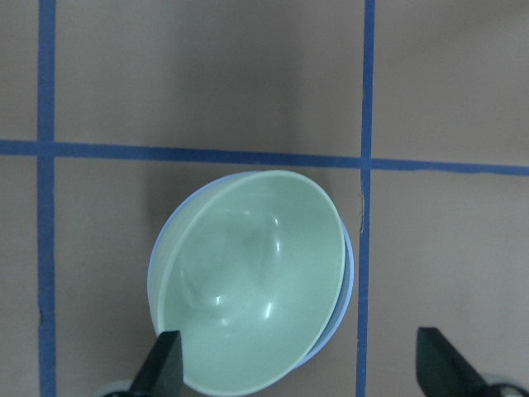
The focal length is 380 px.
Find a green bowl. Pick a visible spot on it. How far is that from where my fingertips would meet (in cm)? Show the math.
Where the fingertips would meet: pixel (296, 337), depth ≈ 16.0 cm
Green bowl: pixel (246, 264), depth ≈ 28.9 cm
Ahead = object depth − fingertip depth = 28.9 − 16.0 = 12.9 cm
Right of the fingertips ≈ -2.8 cm
Down from the fingertips ≈ -0.9 cm
Distance = √(ahead² + right² + down²) = √(12.9² + (-2.8)² + (-0.9)²) = 13.2 cm
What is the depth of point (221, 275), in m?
0.283
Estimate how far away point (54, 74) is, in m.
0.251
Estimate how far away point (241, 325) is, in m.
0.280
